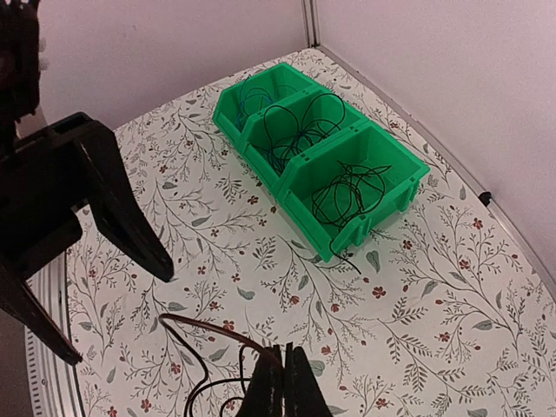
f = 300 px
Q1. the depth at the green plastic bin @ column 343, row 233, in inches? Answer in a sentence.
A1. The distance between the lens and the green plastic bin @ column 343, row 233 is 13.4 inches.

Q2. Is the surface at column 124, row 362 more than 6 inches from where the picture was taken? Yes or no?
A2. yes

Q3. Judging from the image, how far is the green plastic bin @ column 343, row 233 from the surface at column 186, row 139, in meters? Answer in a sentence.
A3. The distance separating the green plastic bin @ column 343, row 233 and the surface at column 186, row 139 is roughly 0.399 meters.

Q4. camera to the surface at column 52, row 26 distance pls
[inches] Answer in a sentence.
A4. The surface at column 52, row 26 lies at roughly 17.4 inches from the camera.

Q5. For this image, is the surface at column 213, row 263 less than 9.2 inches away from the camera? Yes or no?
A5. no

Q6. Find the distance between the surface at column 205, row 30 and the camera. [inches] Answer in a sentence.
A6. The surface at column 205, row 30 has a depth from the camera of 24.9 inches.

